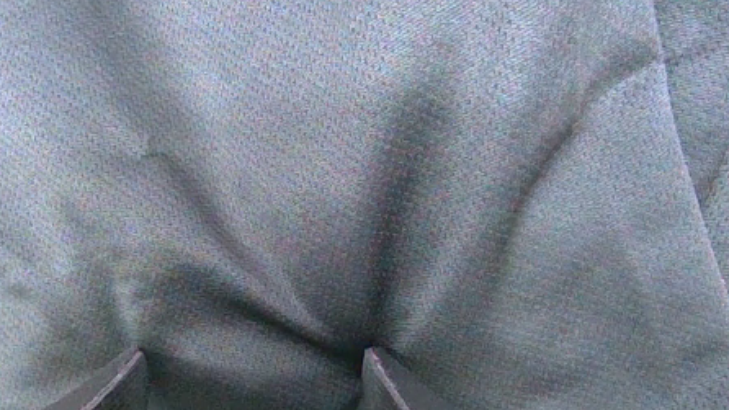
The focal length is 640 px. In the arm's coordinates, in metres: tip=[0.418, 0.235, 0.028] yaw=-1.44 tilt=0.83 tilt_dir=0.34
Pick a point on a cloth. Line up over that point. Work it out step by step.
Cloth: at (252, 136)
Where the gripper would land: (259, 358)
Gap right in the picture ~ 0.000 m
Gap up in the picture ~ 0.052 m
Picture right, in the arm's axes = (cos(yaw), sin(yaw)) = (cos(-1.44), sin(-1.44)) = (0.130, -0.991)
Picture up, in the arm's axes = (-sin(yaw), cos(yaw)) = (0.991, 0.130)
Move = gap right * picture right + gap up * picture up = 0.000 * (0.130, -0.991) + 0.052 * (0.991, 0.130) = (0.052, 0.007) m
Target = tip + move = (0.418, 0.235) + (0.052, 0.007) = (0.470, 0.242) m
Length of the move = sqrt(0.052**2 + 0.007**2) = 0.052 m
Already lined up (within 0.02 m)? 0.052 >= 0.02, so no
